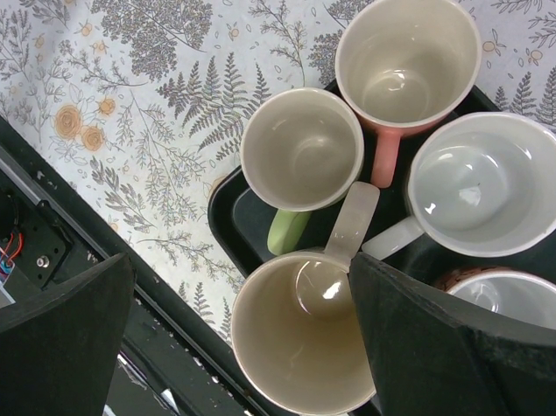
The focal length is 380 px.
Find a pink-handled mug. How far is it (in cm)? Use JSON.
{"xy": [407, 61], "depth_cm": 30.0}
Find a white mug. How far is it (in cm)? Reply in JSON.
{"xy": [490, 183], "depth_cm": 29.4}
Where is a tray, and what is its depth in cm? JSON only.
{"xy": [222, 219], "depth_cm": 36.5}
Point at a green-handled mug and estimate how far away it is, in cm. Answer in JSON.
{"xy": [300, 149], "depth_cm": 33.9}
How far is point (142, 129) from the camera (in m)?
0.40
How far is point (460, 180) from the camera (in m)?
0.30
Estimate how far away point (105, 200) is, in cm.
42.0
